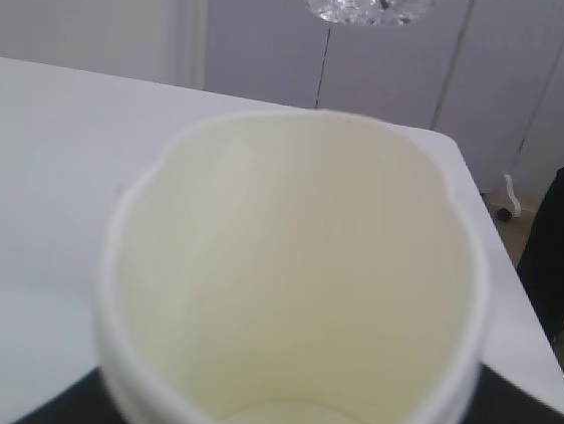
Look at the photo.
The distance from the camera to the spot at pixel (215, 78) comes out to 56.7 in.
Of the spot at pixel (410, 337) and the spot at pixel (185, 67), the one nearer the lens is the spot at pixel (410, 337).
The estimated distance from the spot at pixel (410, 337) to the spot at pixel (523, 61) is 61.4 in.
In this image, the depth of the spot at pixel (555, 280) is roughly 44.4 in.
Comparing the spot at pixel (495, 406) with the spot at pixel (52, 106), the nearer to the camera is the spot at pixel (495, 406).
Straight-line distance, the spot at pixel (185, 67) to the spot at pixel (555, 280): 40.3 in.
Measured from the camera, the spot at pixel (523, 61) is 56.3 in away.
